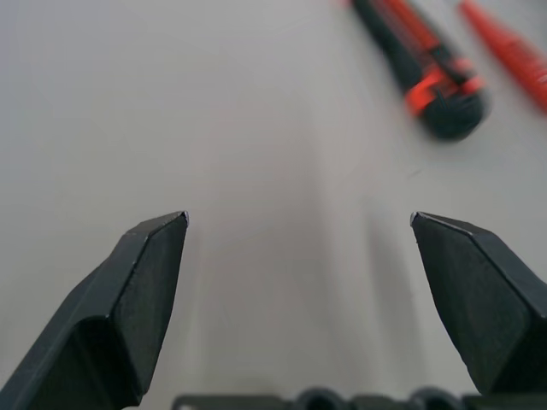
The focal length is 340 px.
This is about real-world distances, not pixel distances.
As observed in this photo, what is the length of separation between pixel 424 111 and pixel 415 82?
0.017 meters

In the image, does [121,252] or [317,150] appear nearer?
[121,252]

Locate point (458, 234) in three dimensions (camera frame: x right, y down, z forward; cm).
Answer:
(4.3, 0.7, 7.8)

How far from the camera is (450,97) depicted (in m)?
0.163

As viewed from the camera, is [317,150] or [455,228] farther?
[317,150]

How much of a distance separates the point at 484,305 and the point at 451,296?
12 mm

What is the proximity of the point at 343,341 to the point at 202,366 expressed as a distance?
49 mm

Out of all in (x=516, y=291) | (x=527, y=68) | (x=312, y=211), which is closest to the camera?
(x=516, y=291)

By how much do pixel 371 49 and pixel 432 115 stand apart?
65 millimetres

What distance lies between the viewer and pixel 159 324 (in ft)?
0.255

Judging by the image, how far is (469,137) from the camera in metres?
0.174

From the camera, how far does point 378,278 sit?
13.3cm

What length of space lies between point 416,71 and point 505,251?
0.132m

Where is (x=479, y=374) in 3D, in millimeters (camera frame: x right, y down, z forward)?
(43, 35, 69)

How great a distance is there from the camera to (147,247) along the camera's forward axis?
0.072 metres

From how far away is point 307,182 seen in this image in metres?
0.152

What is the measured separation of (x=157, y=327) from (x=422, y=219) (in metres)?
0.077

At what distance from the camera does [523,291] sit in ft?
0.195

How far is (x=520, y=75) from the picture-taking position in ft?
0.627

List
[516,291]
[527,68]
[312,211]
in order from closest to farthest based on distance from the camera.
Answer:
[516,291]
[312,211]
[527,68]

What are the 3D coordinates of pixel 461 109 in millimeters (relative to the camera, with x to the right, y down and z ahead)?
(91, -47, 161)

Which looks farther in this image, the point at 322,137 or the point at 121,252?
the point at 322,137

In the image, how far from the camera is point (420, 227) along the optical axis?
0.099 m
